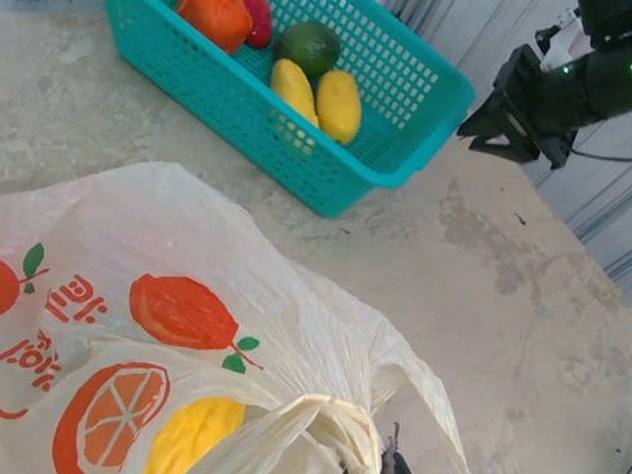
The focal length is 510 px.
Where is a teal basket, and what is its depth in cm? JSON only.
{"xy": [417, 96], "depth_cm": 60.6}
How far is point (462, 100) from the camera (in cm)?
55.5
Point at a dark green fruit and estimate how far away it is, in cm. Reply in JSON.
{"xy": [310, 44], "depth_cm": 56.3}
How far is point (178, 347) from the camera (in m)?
0.26
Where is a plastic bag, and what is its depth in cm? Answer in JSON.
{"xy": [126, 295], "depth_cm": 26.6}
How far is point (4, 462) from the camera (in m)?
0.21
